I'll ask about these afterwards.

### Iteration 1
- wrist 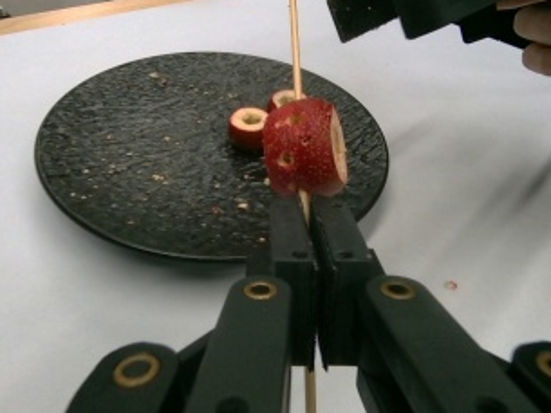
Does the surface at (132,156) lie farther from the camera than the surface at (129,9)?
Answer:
No.
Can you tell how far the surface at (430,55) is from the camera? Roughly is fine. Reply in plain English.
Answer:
The surface at (430,55) appears at a camera distance of 16in.
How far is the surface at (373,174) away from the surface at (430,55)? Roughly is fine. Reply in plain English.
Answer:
The 3D distance between the surface at (373,174) and the surface at (430,55) comes to 10in.

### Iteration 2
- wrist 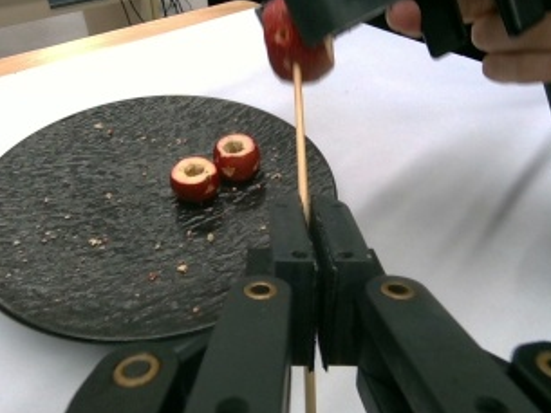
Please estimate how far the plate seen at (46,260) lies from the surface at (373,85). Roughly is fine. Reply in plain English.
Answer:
distance from the plate seen at (46,260) to the surface at (373,85) is roughly 13in
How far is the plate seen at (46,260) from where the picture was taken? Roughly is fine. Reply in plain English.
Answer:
From where the picture was taken, the plate seen at (46,260) is about 8in away.
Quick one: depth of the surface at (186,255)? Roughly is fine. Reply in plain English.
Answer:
The distance between the camera and the surface at (186,255) comes out to 8in.

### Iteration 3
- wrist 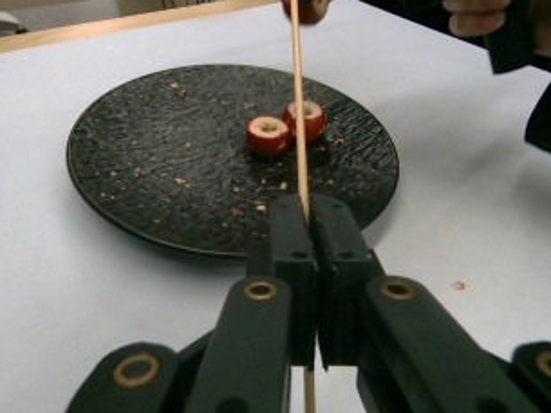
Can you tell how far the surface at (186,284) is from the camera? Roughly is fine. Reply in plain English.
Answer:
The distance between the lens and the surface at (186,284) is 8in.

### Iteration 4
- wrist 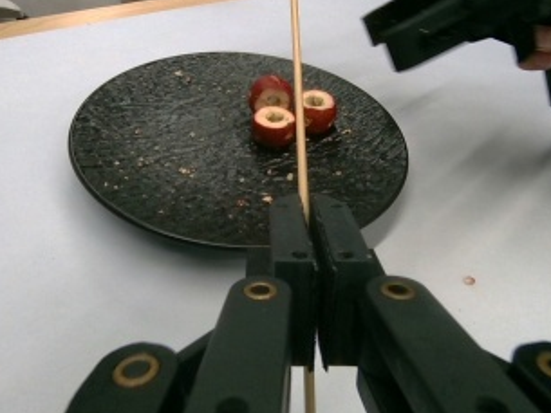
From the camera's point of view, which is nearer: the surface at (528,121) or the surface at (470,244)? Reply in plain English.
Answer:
Of the surface at (528,121) and the surface at (470,244), nearest the camera position is the surface at (470,244).
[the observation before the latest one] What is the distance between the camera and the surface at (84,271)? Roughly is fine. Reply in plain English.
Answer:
The camera sees the surface at (84,271) at a depth of 8in.
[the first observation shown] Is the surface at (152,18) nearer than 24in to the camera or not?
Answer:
Yes.
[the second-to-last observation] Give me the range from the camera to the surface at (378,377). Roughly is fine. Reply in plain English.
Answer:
The camera sees the surface at (378,377) at a depth of 3in.
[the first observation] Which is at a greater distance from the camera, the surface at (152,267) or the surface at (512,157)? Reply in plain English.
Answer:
Between the surface at (152,267) and the surface at (512,157), the greater distance from the camera belongs to the surface at (512,157).
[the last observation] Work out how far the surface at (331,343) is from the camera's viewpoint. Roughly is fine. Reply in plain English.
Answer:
The surface at (331,343) sits 3in from the camera.
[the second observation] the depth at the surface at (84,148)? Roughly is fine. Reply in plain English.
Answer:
The range from the camera to the surface at (84,148) is 10in.
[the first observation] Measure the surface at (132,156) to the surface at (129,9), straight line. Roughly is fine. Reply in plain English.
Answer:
The straight-line distance between the surface at (132,156) and the surface at (129,9) is 11in.
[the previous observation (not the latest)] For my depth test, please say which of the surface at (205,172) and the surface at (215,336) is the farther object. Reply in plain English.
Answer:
Of the surface at (205,172) and the surface at (215,336), the more remote from the camera is the surface at (205,172).
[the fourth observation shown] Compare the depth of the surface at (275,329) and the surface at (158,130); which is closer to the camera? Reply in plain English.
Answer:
Comparing how far the surface at (275,329) and the surface at (158,130) are from the camera, the nearer is the surface at (275,329).
